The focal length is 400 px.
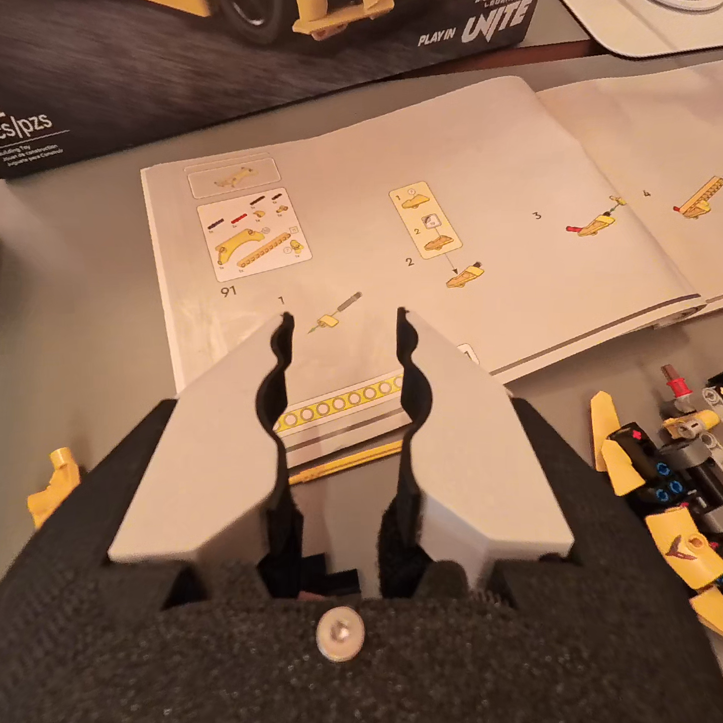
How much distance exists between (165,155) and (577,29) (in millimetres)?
348

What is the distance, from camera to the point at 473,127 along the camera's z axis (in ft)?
0.85

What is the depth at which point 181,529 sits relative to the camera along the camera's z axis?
0.215ft

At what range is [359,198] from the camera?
0.800 feet

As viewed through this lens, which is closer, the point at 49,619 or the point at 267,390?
the point at 49,619

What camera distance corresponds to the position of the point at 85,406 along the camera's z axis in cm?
18.9

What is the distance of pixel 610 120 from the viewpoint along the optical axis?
286 millimetres

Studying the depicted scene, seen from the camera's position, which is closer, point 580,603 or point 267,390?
point 580,603

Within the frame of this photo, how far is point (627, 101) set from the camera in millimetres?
296

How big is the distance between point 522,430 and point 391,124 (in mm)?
246

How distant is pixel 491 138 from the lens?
0.845ft

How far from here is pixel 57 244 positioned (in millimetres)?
221

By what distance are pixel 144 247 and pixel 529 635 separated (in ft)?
0.81

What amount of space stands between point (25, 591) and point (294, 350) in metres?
0.15

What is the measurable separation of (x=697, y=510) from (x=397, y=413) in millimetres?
127

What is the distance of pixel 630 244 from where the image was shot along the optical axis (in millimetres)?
221

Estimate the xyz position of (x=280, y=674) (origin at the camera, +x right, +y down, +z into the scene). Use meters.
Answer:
(-0.009, 0.036, 0.047)

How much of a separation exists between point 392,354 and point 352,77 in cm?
20.8

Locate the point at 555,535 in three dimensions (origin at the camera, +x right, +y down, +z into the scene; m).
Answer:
(0.031, 0.028, 0.067)

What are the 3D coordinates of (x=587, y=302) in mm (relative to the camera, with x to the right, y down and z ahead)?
(114, -30, 208)
